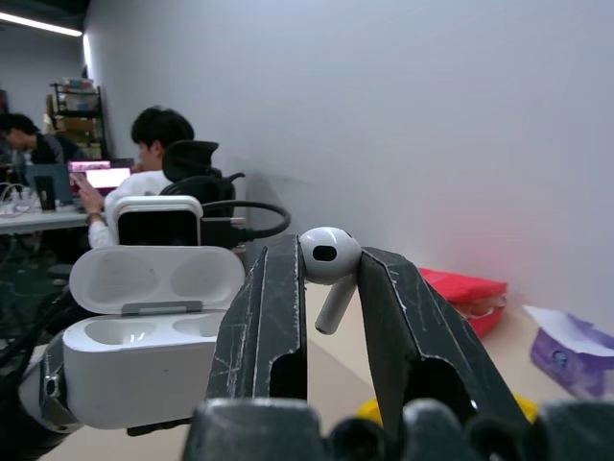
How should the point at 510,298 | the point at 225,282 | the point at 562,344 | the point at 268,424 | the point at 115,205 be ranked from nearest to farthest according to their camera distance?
1. the point at 268,424
2. the point at 225,282
3. the point at 115,205
4. the point at 562,344
5. the point at 510,298

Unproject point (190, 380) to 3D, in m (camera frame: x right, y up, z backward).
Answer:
(-0.033, -0.044, -0.111)

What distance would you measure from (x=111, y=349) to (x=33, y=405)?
190mm

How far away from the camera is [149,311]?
0.455 feet

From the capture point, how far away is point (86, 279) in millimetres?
139

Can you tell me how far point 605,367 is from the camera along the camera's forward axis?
1.448 feet

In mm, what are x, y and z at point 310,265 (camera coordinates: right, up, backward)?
(2, -9, -96)

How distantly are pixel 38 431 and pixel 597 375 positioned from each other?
0.561m

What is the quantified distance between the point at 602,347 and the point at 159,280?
553 millimetres

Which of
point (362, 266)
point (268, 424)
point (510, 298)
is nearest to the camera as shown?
point (268, 424)

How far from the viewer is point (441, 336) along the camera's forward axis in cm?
6.2

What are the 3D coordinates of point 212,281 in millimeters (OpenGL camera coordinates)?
(-34, -20, -144)

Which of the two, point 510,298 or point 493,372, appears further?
point 510,298

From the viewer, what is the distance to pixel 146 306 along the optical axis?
0.458 feet

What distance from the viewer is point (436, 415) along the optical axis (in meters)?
0.049

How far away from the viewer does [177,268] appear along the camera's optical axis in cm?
14.9

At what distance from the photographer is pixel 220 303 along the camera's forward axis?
14.2 centimetres

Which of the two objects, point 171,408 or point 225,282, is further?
point 225,282

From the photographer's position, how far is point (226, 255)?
0.147m

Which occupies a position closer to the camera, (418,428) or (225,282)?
(418,428)

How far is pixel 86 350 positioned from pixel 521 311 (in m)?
0.760

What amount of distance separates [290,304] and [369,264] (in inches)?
1.22
